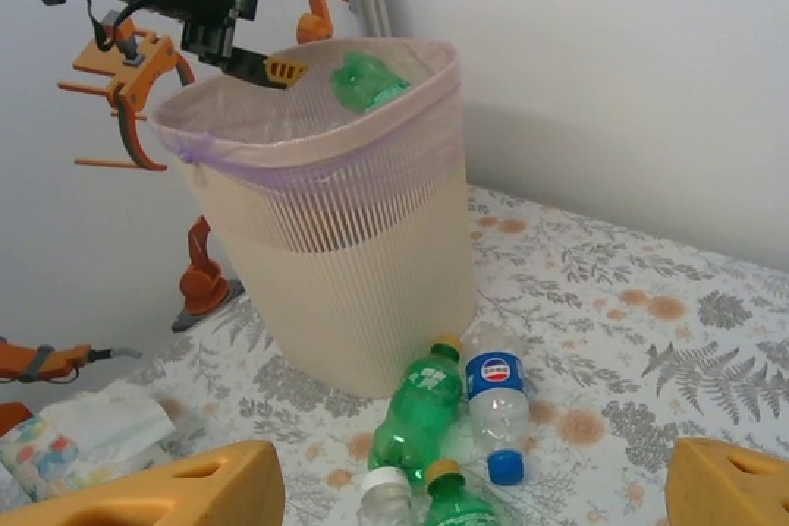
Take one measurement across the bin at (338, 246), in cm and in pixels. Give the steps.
Real span: about 25.6 cm
Edges: (237, 270), (463, 140)
Span in the image = sqrt((463 - 237)^2 + (270 - 140)^2) = 261 px
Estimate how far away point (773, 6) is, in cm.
59.0
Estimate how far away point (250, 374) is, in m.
0.660
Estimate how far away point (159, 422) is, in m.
0.541
